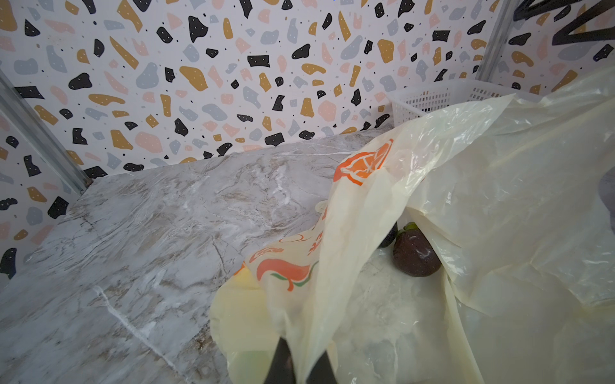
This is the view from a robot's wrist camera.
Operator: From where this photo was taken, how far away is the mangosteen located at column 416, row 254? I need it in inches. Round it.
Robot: 11
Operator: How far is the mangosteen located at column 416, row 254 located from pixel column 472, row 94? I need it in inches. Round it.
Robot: 22
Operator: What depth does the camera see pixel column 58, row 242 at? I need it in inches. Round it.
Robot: 16
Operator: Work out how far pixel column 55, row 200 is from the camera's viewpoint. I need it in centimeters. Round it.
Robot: 52
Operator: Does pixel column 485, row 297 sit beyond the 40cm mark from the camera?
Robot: No.
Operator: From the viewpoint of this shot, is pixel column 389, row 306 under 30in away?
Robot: Yes.
